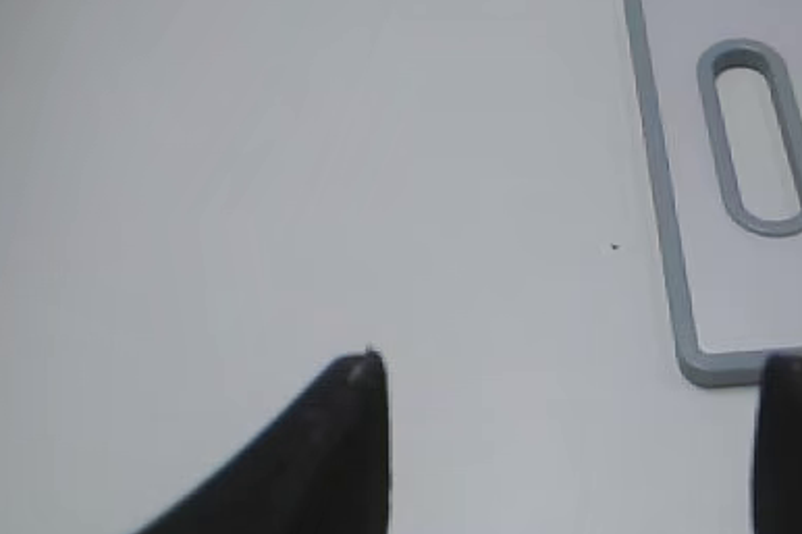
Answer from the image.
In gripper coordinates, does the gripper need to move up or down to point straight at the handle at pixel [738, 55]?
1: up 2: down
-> 2
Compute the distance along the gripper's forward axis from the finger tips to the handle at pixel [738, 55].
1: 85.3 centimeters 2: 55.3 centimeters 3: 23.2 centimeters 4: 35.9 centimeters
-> 4
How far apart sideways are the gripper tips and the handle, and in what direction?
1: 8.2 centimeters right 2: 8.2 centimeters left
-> 1
